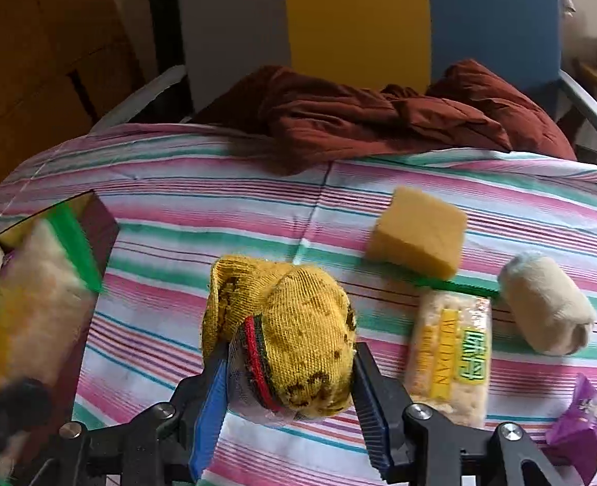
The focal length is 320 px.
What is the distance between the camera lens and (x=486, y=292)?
0.18 m

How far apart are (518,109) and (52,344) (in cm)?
65.1

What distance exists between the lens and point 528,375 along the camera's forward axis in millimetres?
155

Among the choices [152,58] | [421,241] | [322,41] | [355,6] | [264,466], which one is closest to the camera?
[264,466]

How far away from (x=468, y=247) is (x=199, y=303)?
214 mm

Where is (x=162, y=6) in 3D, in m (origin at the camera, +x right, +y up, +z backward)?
(-0.463, 0.843, -0.822)

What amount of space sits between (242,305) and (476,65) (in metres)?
0.59

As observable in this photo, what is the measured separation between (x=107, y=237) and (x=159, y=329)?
0.13 meters

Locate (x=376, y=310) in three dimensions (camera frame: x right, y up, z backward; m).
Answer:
(0.052, -0.045, -0.205)

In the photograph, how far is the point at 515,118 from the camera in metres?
0.39

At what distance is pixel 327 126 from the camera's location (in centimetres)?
30.1

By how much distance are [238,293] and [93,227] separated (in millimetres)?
220

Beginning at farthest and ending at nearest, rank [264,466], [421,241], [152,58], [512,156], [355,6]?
[152,58] > [355,6] > [512,156] > [421,241] > [264,466]

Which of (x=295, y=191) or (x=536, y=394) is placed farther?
(x=295, y=191)

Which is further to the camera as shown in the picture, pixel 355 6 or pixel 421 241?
pixel 355 6

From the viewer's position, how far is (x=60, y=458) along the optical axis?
4.6 cm

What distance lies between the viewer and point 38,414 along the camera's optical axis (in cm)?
6.9

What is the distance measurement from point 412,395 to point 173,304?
17.9cm

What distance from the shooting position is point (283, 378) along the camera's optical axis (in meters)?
0.09

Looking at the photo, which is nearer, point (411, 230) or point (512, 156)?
point (411, 230)

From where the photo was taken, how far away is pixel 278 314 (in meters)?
0.10

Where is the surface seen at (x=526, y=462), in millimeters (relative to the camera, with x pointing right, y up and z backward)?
(56, -51, -48)

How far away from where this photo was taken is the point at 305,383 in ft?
0.30
